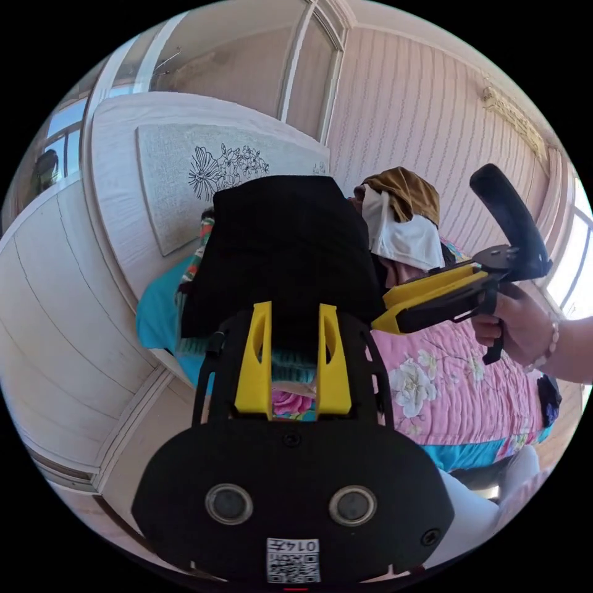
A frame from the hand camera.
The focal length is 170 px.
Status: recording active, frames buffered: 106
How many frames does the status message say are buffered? 106 frames
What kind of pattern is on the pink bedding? Flowers, including a large white one
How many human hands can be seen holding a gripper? One
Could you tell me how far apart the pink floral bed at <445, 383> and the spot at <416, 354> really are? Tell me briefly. Roughly 10.8 cm in a straight line.
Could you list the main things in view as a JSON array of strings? ["bed", "pink bedding", "headboard", "black cloth", "brown cloth", "white cloth", "grippers with yellow fingers", "person's hand", "bracelet", "QR code label"]
